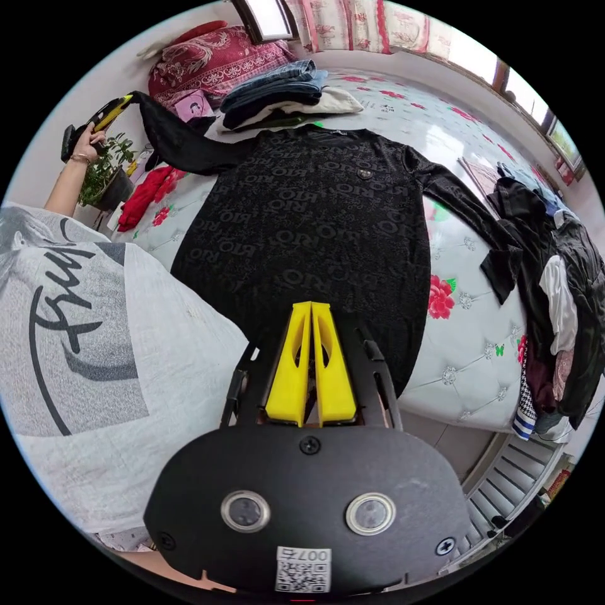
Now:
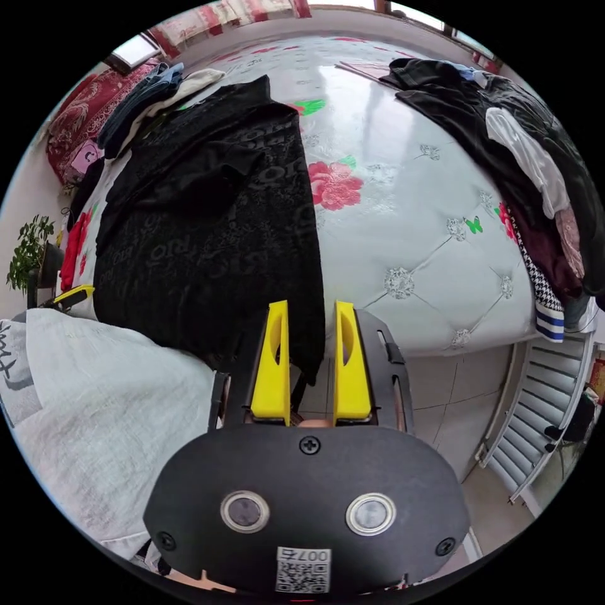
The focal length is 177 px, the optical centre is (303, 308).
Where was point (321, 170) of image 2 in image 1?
[435, 283]
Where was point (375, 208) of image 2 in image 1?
[454, 324]
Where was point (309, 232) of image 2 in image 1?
[418, 329]
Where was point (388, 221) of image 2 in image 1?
[457, 336]
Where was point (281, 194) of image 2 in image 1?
[409, 291]
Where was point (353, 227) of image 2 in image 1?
[439, 333]
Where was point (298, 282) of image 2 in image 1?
[401, 357]
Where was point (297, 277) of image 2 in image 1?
[402, 354]
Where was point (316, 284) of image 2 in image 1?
[410, 362]
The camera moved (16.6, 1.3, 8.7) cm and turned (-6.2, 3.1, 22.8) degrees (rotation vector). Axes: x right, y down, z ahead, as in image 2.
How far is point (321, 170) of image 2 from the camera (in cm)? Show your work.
Same point in image 1: (435, 283)
Lens distortion: too large to triangulate
Estimated depth ~ 18.8 cm
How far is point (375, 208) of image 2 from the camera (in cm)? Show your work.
Same point in image 1: (454, 324)
Lens distortion: too large to triangulate
Estimated depth ~ 17.9 cm
